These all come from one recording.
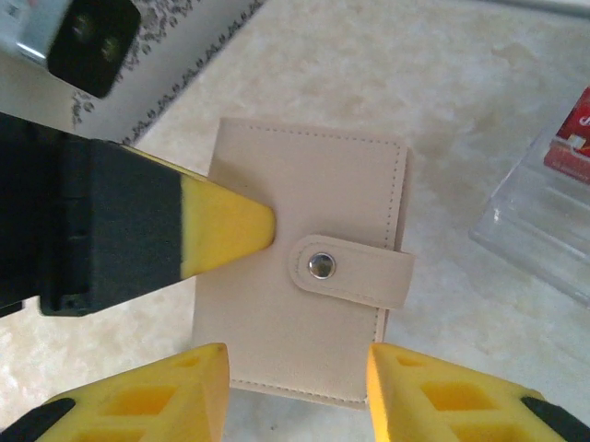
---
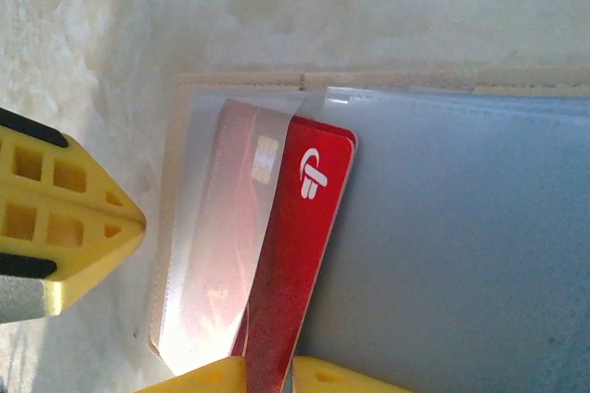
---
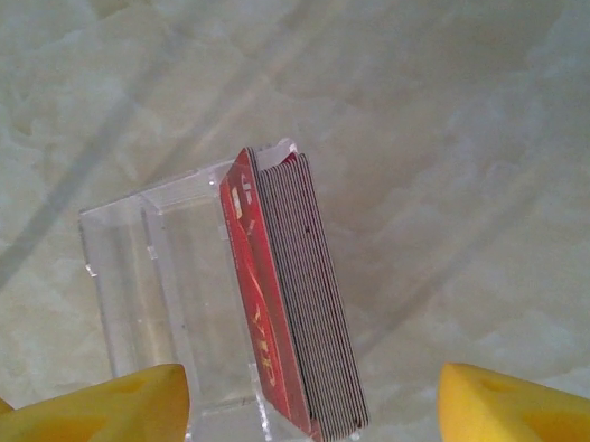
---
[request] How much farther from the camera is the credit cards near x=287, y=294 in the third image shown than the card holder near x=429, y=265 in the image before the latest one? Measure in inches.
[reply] 1.9 inches.
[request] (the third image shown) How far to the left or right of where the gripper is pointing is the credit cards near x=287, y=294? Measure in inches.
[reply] Left 0.3 inches.
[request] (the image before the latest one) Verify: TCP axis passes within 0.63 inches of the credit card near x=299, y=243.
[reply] No.
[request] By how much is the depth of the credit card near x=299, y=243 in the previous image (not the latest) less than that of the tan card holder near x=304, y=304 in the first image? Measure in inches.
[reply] 1.7 inches.
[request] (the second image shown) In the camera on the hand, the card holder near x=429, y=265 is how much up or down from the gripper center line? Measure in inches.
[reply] Up 1.2 inches.
